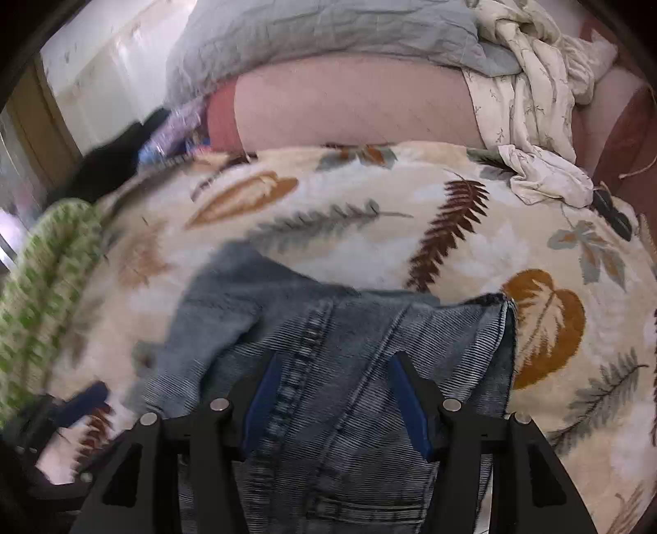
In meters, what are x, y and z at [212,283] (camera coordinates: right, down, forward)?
(-0.086, -0.004, 0.167)

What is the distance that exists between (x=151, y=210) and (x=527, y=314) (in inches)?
22.92

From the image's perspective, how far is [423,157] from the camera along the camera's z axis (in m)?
0.332

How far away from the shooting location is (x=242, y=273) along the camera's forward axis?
171 mm

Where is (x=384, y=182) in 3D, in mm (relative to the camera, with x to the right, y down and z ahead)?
(71, -143, 311)

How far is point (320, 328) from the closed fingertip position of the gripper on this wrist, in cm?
1.8

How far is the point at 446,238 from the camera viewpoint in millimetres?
243

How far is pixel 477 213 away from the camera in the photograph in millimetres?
258

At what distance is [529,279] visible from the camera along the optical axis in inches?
7.91

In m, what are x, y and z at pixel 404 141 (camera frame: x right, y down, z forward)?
(0.119, -0.243, 0.353)

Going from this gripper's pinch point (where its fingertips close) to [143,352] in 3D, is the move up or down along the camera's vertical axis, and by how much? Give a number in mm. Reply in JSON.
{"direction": "down", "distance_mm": 33}

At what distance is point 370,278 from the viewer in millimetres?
229

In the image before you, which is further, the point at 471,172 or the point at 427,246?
the point at 471,172

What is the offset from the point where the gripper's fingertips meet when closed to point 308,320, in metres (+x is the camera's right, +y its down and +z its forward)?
(-0.014, -0.020, 0.008)

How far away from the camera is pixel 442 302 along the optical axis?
206mm

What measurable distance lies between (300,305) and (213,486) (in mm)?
112

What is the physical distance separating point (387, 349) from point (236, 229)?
0.826 feet

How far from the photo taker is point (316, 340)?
13.1 cm

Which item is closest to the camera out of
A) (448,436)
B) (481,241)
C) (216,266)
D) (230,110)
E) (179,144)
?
(448,436)

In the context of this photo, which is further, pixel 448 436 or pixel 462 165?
pixel 462 165

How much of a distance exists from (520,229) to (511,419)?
0.876ft

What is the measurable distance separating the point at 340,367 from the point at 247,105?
46.0cm

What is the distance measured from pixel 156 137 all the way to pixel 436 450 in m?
0.705

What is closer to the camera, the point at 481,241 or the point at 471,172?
the point at 481,241

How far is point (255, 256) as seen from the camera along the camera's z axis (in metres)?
0.185

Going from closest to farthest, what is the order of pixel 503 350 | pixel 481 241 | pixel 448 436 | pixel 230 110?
pixel 448 436 → pixel 503 350 → pixel 481 241 → pixel 230 110

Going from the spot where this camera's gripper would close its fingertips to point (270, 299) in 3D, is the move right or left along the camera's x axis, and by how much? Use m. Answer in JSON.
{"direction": "left", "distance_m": 0.040}
